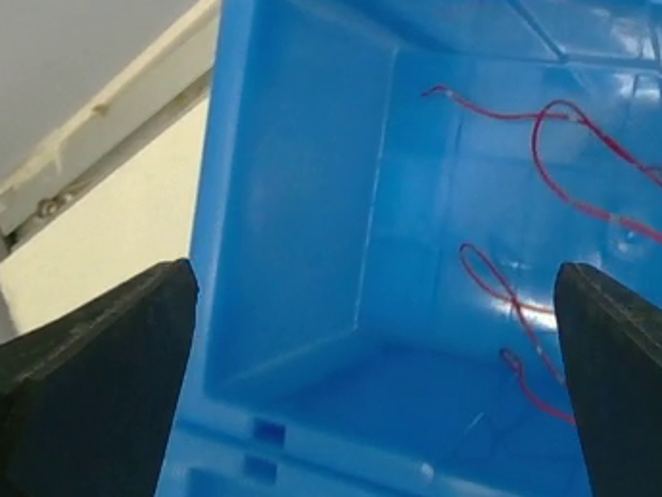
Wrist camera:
What's the distance from my viewpoint to point [294, 160]? It's roughly 10.3 in from the lens.
please estimate depth for point [18, 139] Maybe 16.4 in.
What's the depth of point [37, 453] in this frame? The camera is 3.6 in from point [37, 453].
